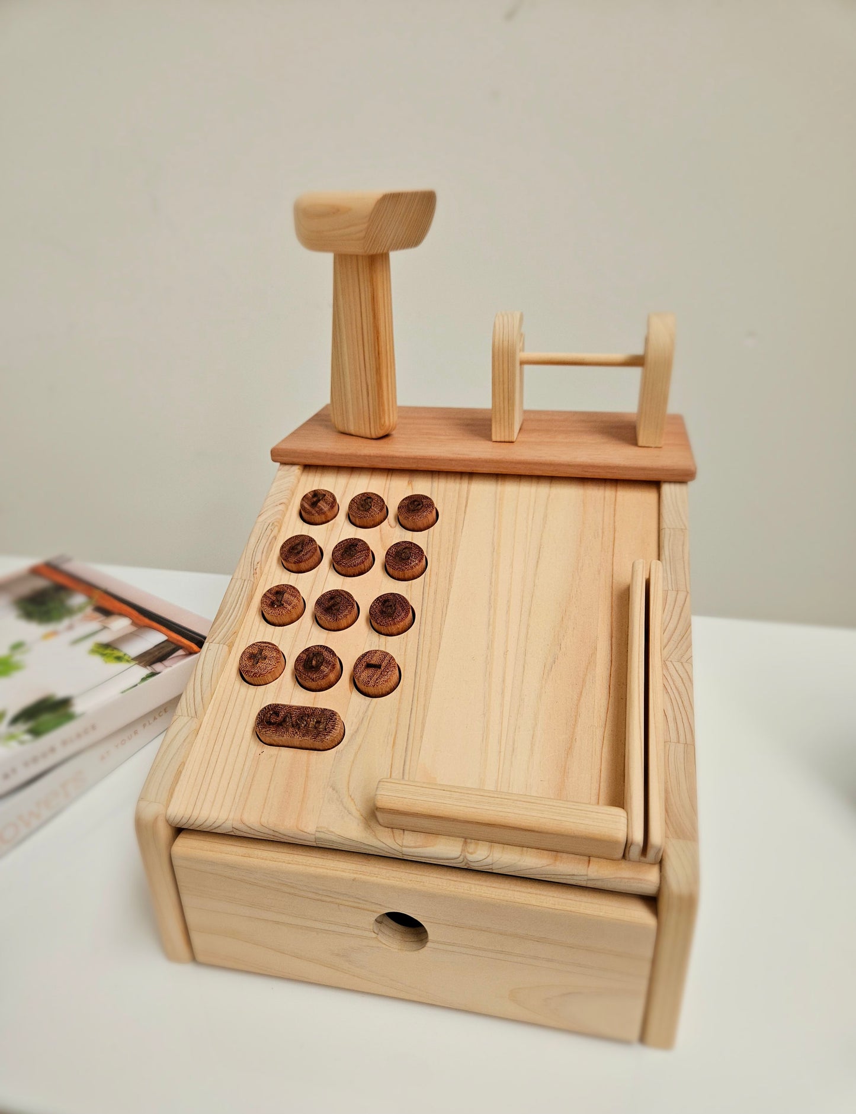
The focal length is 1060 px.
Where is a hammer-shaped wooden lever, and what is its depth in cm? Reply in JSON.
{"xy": [364, 294], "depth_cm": 49.2}
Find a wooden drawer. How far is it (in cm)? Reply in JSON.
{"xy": [419, 931], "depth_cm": 42.5}
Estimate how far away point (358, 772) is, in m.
0.412
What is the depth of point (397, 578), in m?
0.474
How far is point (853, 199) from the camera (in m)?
0.604
